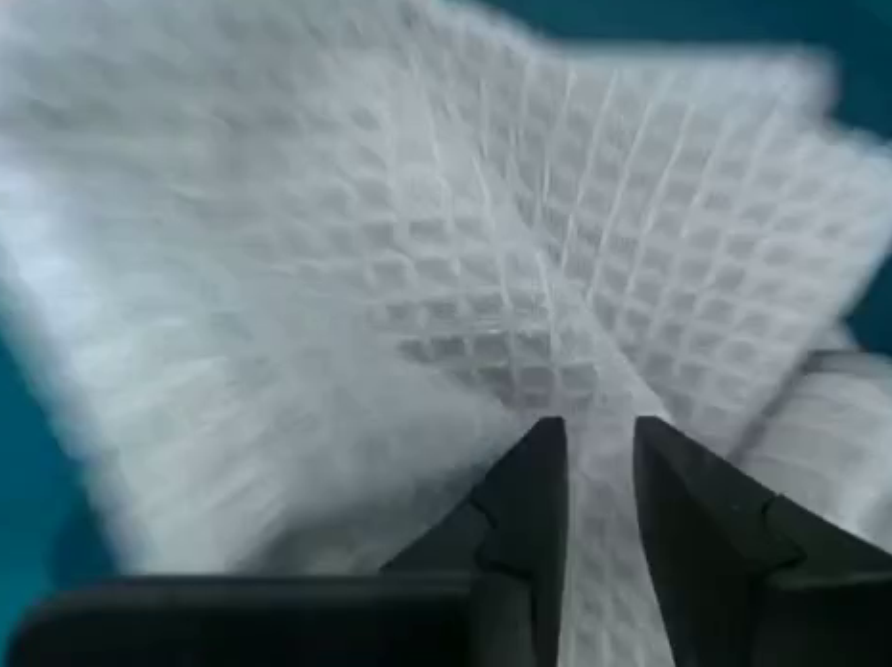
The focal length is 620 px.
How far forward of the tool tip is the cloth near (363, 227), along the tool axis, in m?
Estimated 0.02 meters.

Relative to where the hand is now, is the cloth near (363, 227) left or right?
It's left for the cloth near (363, 227).

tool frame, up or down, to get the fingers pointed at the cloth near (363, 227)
Move the gripper up.

